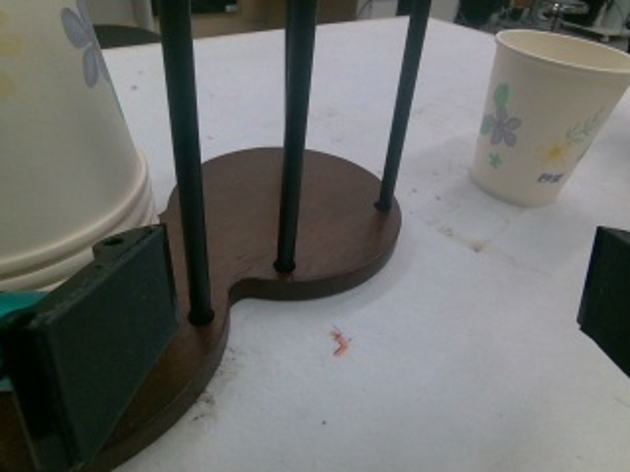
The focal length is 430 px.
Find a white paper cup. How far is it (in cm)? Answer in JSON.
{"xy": [564, 75], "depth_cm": 19.6}
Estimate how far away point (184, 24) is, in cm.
9.1
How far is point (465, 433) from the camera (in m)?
0.132
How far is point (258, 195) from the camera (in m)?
0.203
